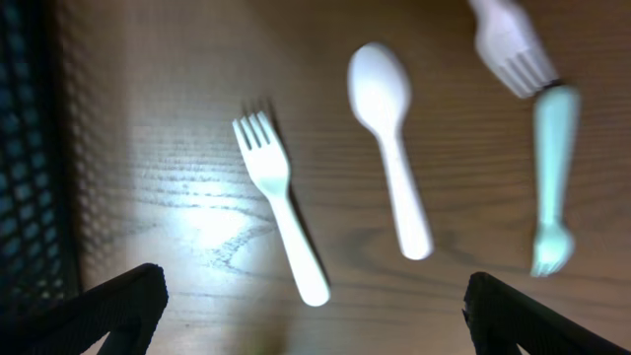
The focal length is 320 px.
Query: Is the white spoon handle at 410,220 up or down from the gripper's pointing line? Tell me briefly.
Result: You'd move down.
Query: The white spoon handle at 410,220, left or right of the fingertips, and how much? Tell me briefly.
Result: 73 mm to the right, roughly.
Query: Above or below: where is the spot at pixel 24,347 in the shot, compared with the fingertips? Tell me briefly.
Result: The spot at pixel 24,347 appears below the fingertips in the shot.
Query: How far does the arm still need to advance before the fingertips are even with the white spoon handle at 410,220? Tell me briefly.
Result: 133 mm.
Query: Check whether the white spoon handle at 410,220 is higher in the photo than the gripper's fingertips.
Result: Yes.
